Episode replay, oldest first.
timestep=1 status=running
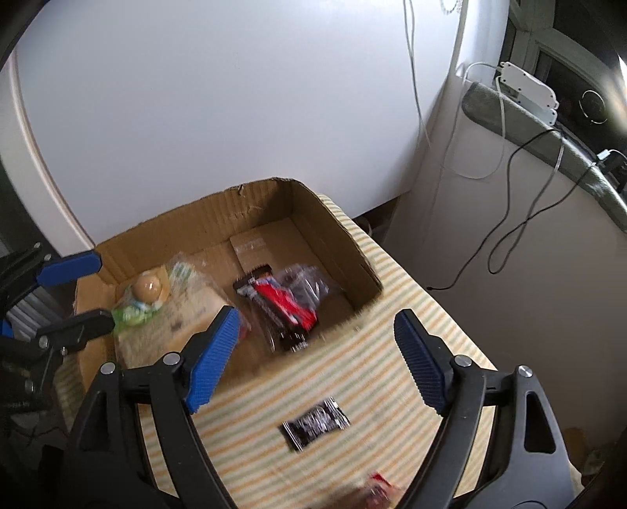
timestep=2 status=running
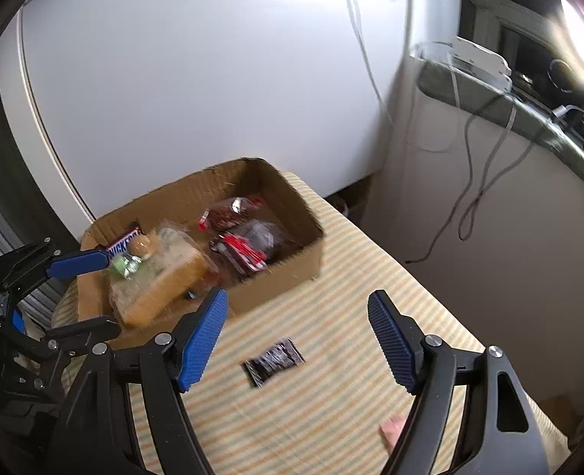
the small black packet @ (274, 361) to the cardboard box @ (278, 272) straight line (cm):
8.1
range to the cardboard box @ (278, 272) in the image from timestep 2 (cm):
19.2
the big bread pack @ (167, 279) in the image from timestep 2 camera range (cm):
19.5
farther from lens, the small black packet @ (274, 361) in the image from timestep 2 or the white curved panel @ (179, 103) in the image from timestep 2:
white curved panel
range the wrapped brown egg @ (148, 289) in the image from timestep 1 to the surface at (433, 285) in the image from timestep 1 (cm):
65.5
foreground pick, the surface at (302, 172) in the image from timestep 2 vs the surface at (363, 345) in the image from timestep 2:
surface at (363, 345) in the image from timestep 2
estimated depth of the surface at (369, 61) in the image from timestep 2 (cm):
32.9
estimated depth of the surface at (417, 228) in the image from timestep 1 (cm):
59.7
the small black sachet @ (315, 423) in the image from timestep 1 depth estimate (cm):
15.4
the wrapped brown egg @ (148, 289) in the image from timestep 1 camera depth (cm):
16.2
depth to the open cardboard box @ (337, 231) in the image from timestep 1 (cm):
21.5
